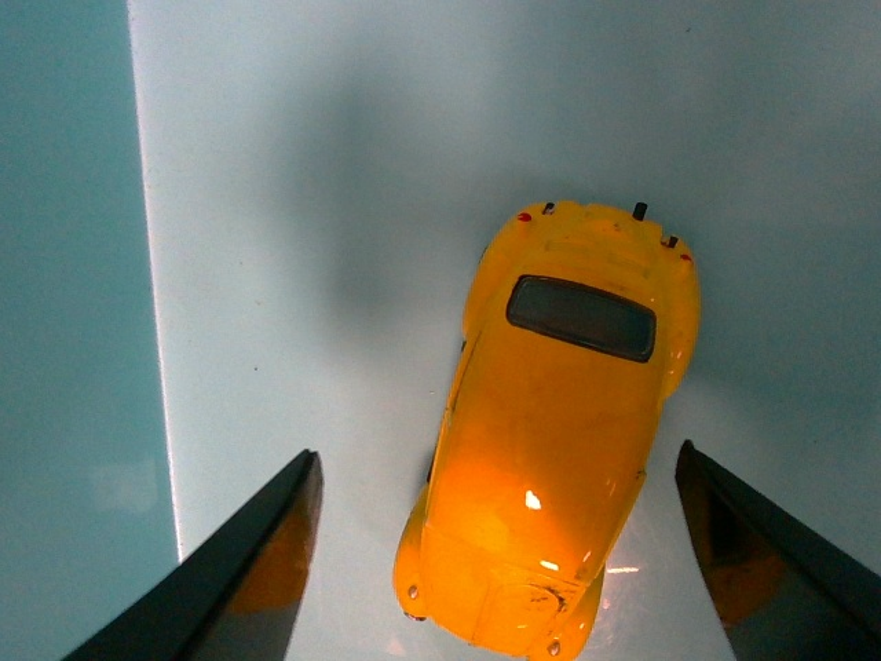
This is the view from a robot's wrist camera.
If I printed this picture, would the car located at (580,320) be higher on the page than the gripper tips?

Yes.

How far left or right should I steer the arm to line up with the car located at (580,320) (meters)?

0.015 meters to the right.

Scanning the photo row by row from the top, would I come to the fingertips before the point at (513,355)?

No.

